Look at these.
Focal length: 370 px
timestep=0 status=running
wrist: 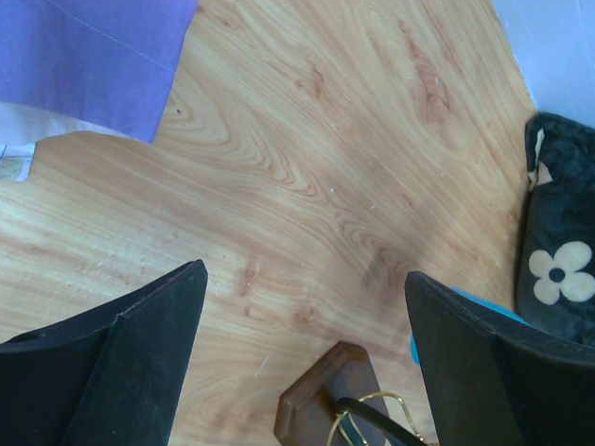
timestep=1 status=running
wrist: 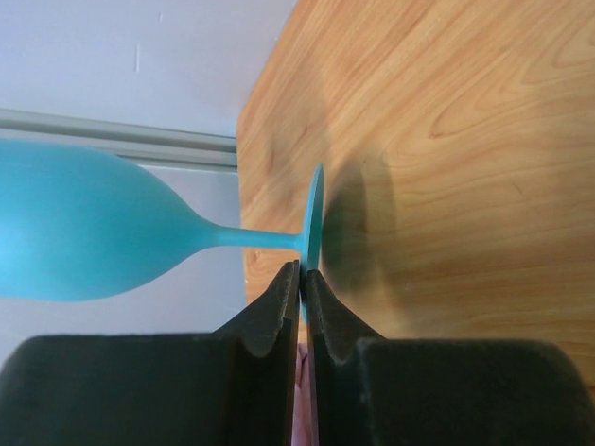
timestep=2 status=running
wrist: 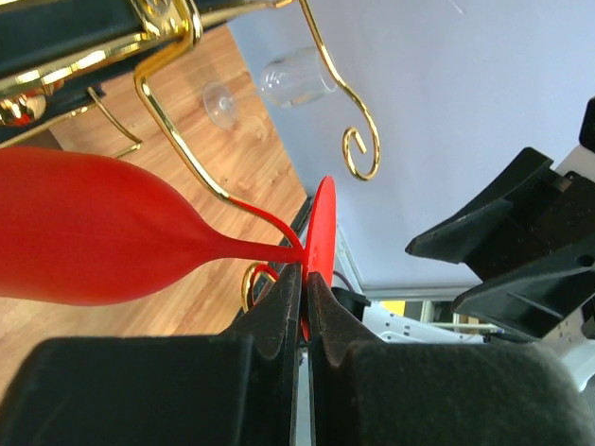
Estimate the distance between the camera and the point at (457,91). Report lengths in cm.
Roughly 58.5 centimetres.
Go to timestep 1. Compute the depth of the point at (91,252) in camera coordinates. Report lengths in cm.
It's about 14.9 centimetres away.
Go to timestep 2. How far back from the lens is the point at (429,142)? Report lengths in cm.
Around 65.4 centimetres.
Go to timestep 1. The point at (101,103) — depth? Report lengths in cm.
Around 34.3 centimetres.
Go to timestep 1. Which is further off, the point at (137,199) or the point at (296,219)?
The point at (296,219) is farther.
